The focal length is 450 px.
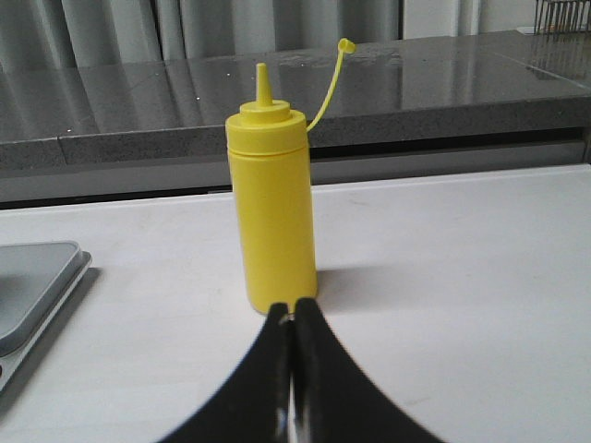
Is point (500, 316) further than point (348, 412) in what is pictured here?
Yes

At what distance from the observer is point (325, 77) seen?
2.561 ft

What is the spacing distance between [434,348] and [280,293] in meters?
0.127

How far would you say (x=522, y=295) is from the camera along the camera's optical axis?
1.269ft

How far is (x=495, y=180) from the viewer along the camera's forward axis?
0.584 meters

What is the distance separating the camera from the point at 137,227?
55.9cm

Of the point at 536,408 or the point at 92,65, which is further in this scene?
the point at 92,65

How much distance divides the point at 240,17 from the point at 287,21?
11.6 cm

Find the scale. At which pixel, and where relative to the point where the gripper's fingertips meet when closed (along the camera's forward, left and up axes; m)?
[32,287], offset (0.279, 0.227, -0.034)

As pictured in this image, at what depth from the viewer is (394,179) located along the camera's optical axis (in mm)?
613

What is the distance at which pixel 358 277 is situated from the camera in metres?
0.429

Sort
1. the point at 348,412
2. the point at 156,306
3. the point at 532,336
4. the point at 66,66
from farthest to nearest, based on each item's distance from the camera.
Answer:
the point at 66,66, the point at 156,306, the point at 532,336, the point at 348,412

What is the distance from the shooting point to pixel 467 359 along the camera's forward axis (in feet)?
1.084

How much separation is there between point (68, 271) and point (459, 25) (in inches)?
38.77

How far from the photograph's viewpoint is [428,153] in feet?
2.011

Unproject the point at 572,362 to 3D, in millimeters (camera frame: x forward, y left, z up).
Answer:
(320, -195, -106)

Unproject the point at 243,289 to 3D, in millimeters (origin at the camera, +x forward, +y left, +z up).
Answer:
(428, 46, -74)

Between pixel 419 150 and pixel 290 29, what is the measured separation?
0.645 m
